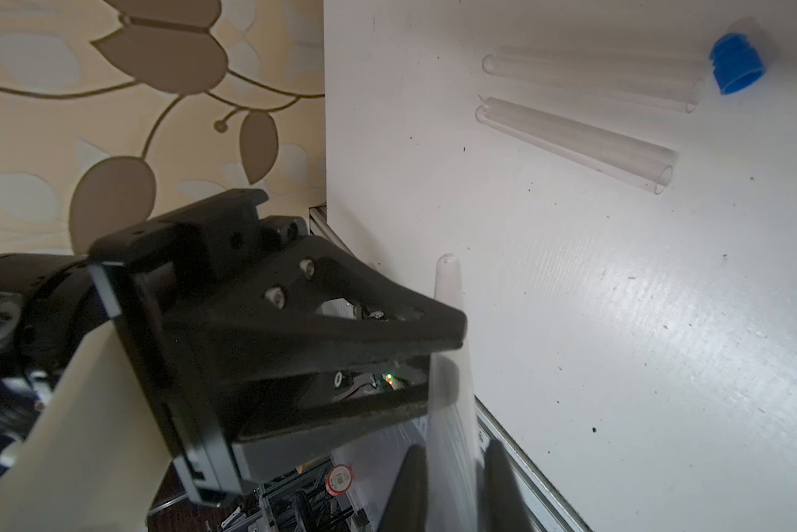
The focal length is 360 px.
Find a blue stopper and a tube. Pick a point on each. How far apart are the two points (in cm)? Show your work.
Blue stopper: pixel (735, 56), depth ~ 15.4 cm
Tube: pixel (640, 162), depth ~ 20.0 cm
Offset in the image plane ~ 3.4 cm
Depth offset = 20.0 - 15.4 = 4.6 cm
Total distance = sqrt(offset in the image plane**2 + depth offset**2) = sqrt(3.4**2 + 4.6**2) = 5.7 cm
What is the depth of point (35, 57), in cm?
40.3
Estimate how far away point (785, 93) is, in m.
0.150
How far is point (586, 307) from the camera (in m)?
0.244
